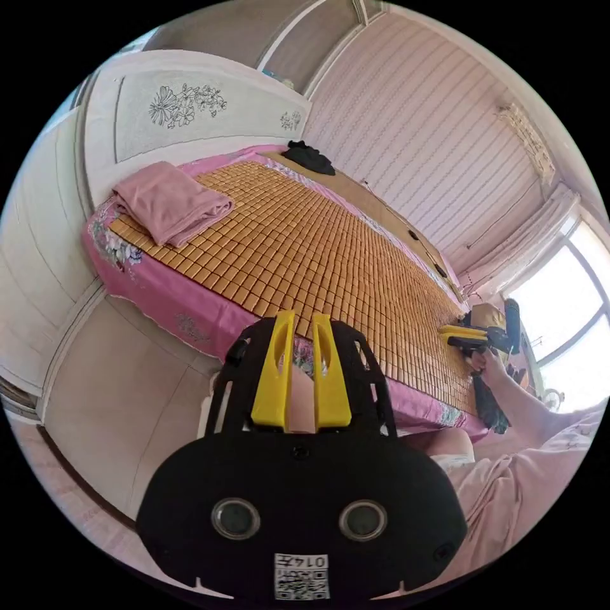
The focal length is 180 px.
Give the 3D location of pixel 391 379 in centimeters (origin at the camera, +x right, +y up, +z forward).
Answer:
(24.9, -20.2, 47.6)

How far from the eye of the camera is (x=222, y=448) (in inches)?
1.76

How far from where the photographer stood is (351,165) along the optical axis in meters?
1.699

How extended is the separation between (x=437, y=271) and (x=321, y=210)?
51.13 inches

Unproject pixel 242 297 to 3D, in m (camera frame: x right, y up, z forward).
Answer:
(-0.149, 0.032, 0.394)

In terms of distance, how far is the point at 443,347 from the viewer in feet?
2.440

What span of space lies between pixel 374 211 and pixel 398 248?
483 millimetres

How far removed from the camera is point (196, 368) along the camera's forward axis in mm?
741

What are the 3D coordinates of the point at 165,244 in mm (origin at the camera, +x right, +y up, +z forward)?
(-370, 174, 362)

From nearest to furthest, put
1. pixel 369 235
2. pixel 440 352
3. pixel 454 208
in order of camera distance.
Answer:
pixel 440 352 → pixel 369 235 → pixel 454 208

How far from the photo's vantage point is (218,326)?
376 mm

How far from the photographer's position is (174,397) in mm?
636

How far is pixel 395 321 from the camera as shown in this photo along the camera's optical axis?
62.7 centimetres

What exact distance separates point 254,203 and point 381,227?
0.952m

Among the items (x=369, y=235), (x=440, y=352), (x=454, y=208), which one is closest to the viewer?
(x=440, y=352)

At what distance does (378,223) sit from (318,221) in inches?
27.73

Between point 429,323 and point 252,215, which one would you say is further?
point 429,323

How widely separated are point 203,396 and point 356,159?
2.597 meters

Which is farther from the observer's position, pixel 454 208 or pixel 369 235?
pixel 454 208

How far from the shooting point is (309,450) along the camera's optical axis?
4.7 cm

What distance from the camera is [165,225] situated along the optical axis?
357mm

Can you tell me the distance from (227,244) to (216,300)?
180 mm

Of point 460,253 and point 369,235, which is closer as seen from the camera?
point 369,235
